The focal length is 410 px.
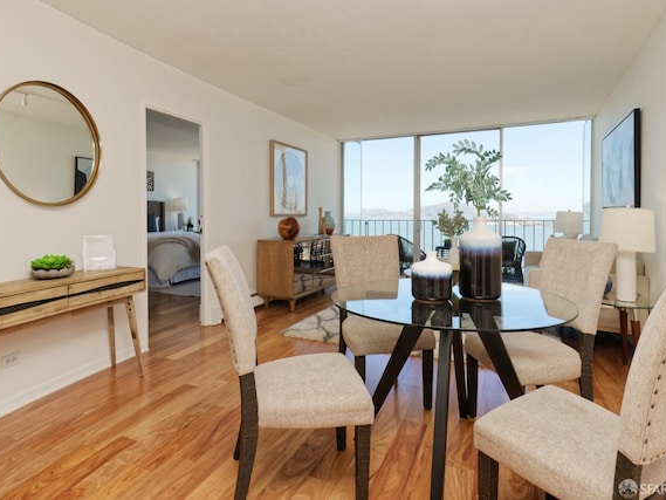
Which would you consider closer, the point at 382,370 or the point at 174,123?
the point at 382,370

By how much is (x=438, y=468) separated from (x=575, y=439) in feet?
1.71

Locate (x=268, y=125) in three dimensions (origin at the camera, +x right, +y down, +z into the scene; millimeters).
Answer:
(-763, -1469, 4826)

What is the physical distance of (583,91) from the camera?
4.24 metres

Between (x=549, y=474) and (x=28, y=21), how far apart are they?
3.25 m

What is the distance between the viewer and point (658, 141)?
2769 millimetres

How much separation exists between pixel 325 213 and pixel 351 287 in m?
3.89

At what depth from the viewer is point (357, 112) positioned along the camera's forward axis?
16.3ft

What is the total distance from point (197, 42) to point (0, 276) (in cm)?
197

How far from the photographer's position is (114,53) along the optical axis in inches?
113

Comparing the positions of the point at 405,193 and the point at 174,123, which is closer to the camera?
the point at 174,123

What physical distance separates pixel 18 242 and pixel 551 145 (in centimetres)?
601

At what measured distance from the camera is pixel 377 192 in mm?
6719

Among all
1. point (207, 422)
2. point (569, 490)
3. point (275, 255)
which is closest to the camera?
point (569, 490)

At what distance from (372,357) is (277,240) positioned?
2.01m

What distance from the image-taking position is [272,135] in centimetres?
490

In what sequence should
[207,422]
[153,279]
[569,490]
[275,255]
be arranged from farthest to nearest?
[153,279], [275,255], [207,422], [569,490]

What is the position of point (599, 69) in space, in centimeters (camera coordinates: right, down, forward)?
(230, -156, 359)

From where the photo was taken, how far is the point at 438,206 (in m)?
6.31

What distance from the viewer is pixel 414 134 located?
243 inches

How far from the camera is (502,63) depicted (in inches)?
134

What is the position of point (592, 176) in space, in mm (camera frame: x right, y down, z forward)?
(3319, -944, 5318)

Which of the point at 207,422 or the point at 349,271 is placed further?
the point at 349,271
